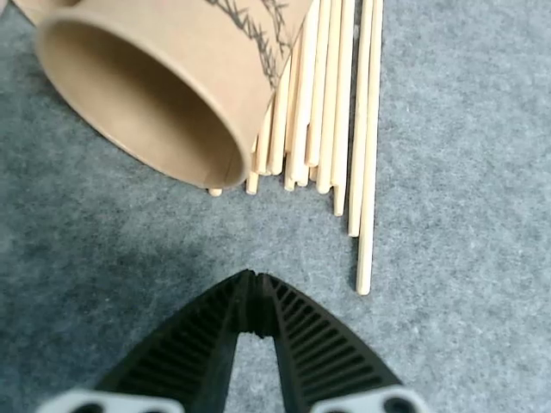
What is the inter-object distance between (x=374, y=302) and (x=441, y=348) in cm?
3.2

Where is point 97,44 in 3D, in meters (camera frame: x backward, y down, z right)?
(-0.134, -0.056, -0.065)

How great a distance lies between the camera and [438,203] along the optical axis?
17.8 centimetres

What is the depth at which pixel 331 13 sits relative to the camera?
7.51 inches

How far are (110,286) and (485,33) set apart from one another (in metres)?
0.231

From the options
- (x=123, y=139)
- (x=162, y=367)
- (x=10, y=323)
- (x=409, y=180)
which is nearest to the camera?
(x=162, y=367)

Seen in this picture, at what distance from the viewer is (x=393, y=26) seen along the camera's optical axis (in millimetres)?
209

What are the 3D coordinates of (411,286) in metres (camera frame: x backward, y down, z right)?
(-0.162, 0.033, 0.053)

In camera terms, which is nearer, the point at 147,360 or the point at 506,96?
the point at 147,360

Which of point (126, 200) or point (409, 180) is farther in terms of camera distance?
point (409, 180)

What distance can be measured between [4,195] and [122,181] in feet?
0.135

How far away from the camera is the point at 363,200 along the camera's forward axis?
0.544ft

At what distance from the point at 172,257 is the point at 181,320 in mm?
52

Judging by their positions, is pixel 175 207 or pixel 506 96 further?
pixel 506 96

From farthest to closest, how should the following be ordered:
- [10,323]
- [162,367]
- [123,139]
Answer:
1. [123,139]
2. [10,323]
3. [162,367]

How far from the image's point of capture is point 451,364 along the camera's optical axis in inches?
6.10

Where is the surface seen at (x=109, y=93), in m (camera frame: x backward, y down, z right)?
(-0.149, -0.043, -0.067)

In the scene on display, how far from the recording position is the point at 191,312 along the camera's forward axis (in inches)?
4.08

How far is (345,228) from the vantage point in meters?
0.165

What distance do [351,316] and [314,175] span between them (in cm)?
5.9

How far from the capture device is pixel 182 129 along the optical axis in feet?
0.518

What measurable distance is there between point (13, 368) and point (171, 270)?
0.059 meters

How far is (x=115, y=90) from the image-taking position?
0.491 feet
